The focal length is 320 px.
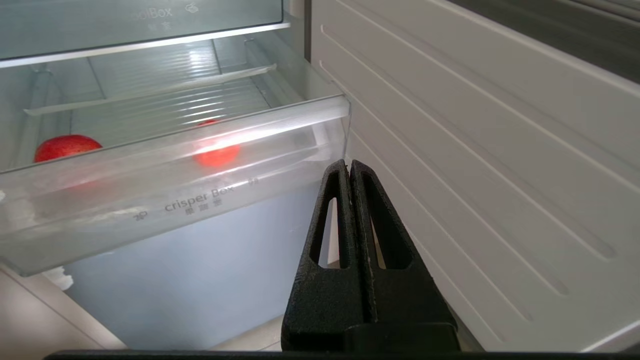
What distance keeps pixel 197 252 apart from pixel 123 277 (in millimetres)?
159

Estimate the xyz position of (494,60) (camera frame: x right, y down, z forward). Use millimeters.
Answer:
(130, -90, 238)

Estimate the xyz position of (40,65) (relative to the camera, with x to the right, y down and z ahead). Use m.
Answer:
(-0.446, -0.184, 0.514)

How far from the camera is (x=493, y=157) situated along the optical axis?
26.6 cm

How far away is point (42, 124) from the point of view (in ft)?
1.774

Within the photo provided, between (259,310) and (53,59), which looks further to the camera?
(259,310)

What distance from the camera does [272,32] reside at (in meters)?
0.609

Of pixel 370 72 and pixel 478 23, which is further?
pixel 370 72

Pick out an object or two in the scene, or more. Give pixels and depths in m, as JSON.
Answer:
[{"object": "apple", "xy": [65, 146], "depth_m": 0.457}]

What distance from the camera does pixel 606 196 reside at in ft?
0.656

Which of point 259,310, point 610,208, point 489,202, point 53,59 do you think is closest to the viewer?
point 610,208

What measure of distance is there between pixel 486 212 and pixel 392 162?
0.421ft

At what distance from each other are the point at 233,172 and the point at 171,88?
0.303 m

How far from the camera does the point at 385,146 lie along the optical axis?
391 millimetres

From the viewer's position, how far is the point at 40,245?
1.290ft

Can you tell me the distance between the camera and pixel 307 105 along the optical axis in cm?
46.1

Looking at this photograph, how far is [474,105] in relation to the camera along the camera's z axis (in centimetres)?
26.6

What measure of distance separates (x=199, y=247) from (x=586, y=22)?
77.3cm
